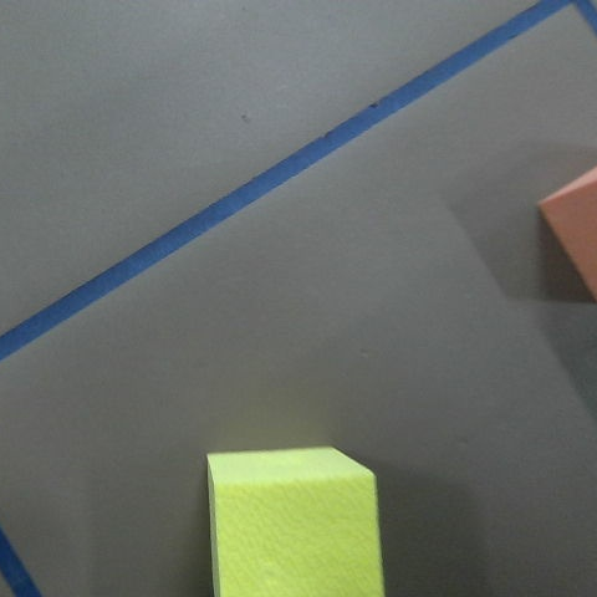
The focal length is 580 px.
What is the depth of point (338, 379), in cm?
27.8
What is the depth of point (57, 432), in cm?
26.6
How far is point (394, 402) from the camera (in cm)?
27.9
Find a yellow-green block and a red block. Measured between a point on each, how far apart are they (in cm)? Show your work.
Yellow-green block: at (294, 513), depth ≈ 20.7 cm
Red block: at (586, 212), depth ≈ 27.2 cm
Gap across the image ≈ 18.7 cm
Depth gap = 27.2 - 20.7 = 6.5 cm
Distance = √(gap across the image² + depth gap²) = √(18.7² + 6.5²) = 19.8 cm
